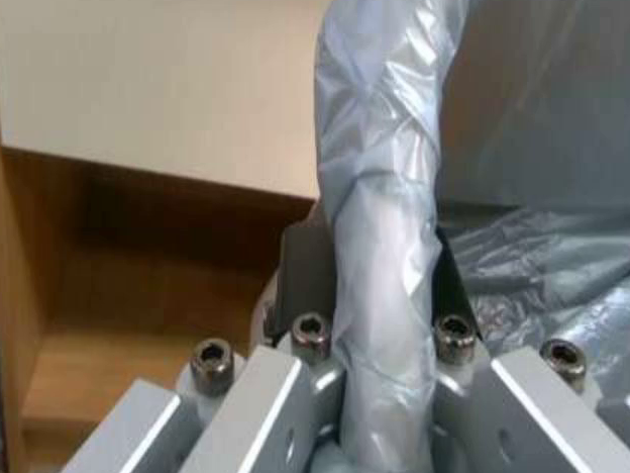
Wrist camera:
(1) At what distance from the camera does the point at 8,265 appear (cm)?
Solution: The depth is 36.3 centimeters.
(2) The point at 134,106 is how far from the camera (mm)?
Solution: The depth is 318 millimeters.
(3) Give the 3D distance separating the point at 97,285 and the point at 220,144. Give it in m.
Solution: Estimated: 0.283 meters.
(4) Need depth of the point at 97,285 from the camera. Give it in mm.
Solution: Somewhere near 544 millimeters.
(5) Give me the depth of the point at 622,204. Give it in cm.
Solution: 18.9 centimeters.
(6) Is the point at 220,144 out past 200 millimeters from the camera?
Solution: Yes
